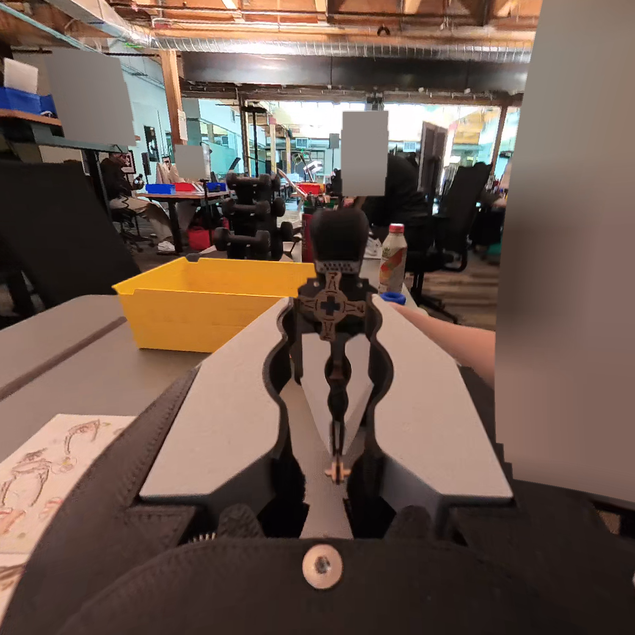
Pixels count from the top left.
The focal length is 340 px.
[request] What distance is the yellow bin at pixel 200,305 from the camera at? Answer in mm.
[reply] 491 millimeters
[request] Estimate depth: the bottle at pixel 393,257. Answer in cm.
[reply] 88.6 centimeters
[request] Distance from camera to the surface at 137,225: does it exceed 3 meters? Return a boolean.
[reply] true
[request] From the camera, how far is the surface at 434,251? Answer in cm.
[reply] 217.0 centimeters
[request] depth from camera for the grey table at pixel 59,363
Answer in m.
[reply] 0.502 meters
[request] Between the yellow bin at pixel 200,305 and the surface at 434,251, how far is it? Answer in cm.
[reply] 195.8 centimeters
